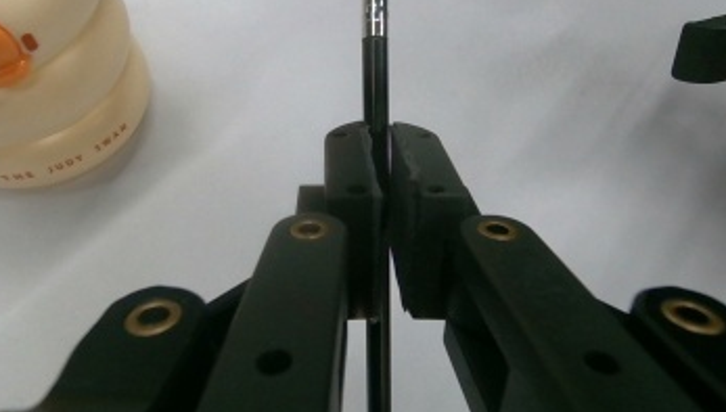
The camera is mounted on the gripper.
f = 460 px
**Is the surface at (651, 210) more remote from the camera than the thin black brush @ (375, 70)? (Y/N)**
Y.

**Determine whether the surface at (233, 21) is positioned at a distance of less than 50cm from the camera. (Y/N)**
Y.

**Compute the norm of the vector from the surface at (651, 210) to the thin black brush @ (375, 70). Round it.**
0.23m.

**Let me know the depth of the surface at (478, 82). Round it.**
0.28m.

